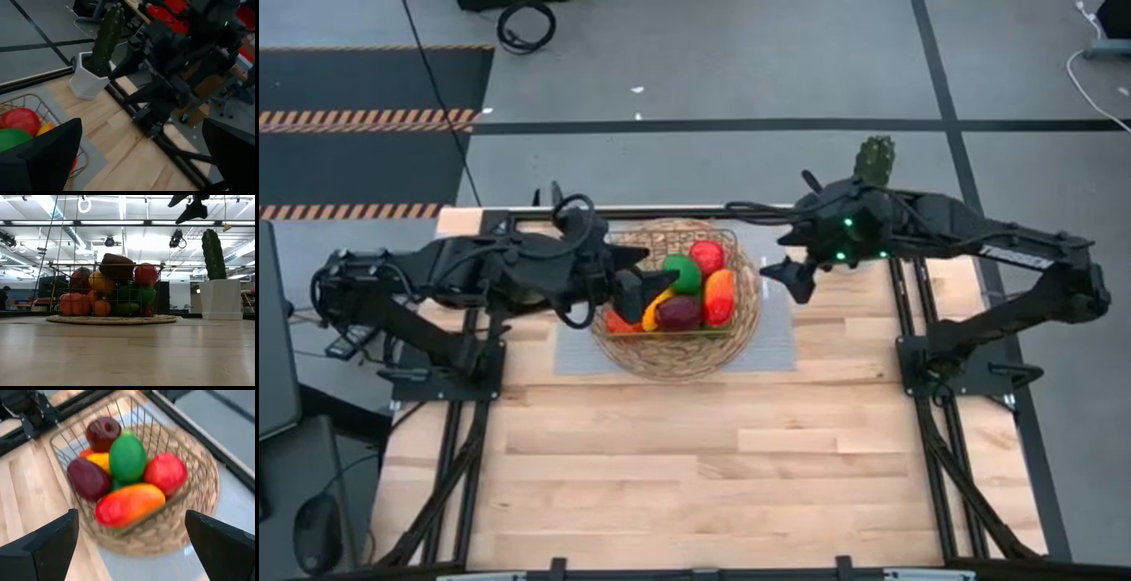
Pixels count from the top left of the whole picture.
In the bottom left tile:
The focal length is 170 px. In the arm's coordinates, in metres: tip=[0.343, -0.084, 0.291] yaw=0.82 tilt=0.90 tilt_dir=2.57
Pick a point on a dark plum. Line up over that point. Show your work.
Dark plum: pixel (89, 477)
Spot straight below the gripper: (155, 563)
Error right in the image ≈ -0.093 m
Error up in the image ≈ 0.123 m
Image right, in the arm's axes = (cos(yaw), sin(yaw)) = (cos(0.82), sin(0.82)) = (0.682, 0.731)
Image up, in the arm's axes = (-sin(yaw), cos(yaw)) = (-0.731, 0.682)
Move = error right * image right + error up * image up = -0.093 * (0.682, 0.731) + 0.123 * (-0.731, 0.682) = (-0.153, 0.016) m
Goal = tip + move = (0.343, -0.084) + (-0.153, 0.016) = (0.190, -0.068) m
Length of the move = sqrt((-0.153)^2 + 0.016^2) = 0.154 m
Lined up to begin with (within 0.02 m)? 0.154 >= 0.02, so no
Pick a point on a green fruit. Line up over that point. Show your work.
Green fruit: pixel (127, 457)
Spot straight below the gripper: (155, 563)
Error right in the image ≈ -0.025 m
Error up in the image ≈ 0.149 m
Image right, in the arm's axes = (cos(yaw), sin(yaw)) = (cos(0.82), sin(0.82)) = (0.682, 0.731)
Image up, in the arm's axes = (-sin(yaw), cos(yaw)) = (-0.731, 0.682)
Move = error right * image right + error up * image up = -0.025 * (0.682, 0.731) + 0.149 * (-0.731, 0.682) = (-0.126, 0.083) m
Goal = tip + move = (0.343, -0.084) + (-0.126, 0.083) = (0.217, -0.001) m
Length of the move = sqrt((-0.126)^2 + 0.083^2) = 0.151 m
Lined up to begin with (within 0.02 m)? 0.151 >= 0.02, so no
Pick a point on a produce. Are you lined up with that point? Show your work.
Produce: pixel (131, 517)
Spot straight below the gripper: (155, 563)
Error right in the image ≈ -0.026 m
Error up in the image ≈ 0.054 m
Image right, in the arm's axes = (cos(yaw), sin(yaw)) = (cos(0.82), sin(0.82)) = (0.682, 0.731)
Image up, in the arm's axes = (-sin(yaw), cos(yaw)) = (-0.731, 0.682)
Move = error right * image right + error up * image up = -0.026 * (0.682, 0.731) + 0.054 * (-0.731, 0.682) = (-0.057, 0.018) m
Goal = tip + move = (0.343, -0.084) + (-0.057, 0.018) = (0.286, -0.066) m
Length of the move = sqrt((-0.057)^2 + 0.018^2) = 0.060 m
Lined up (within 0.02 m)? 0.060 >= 0.02, so no
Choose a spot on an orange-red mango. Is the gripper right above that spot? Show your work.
Orange-red mango: pixel (129, 504)
Spot straight below the gripper: (155, 563)
Error right in the image ≈ -0.026 m
Error up in the image ≈ 0.072 m
Image right, in the arm's axes = (cos(yaw), sin(yaw)) = (cos(0.82), sin(0.82)) = (0.682, 0.731)
Image up, in the arm's axes = (-sin(yaw), cos(yaw)) = (-0.731, 0.682)
Move = error right * image right + error up * image up = -0.026 * (0.682, 0.731) + 0.072 * (-0.731, 0.682) = (-0.070, 0.030) m
Goal = tip + move = (0.343, -0.084) + (-0.070, 0.030) = (0.273, -0.054) m
Length of the move = sqrt((-0.070)^2 + 0.030^2) = 0.076 m
Lined up (within 0.02 m)? 0.076 >= 0.02, so no
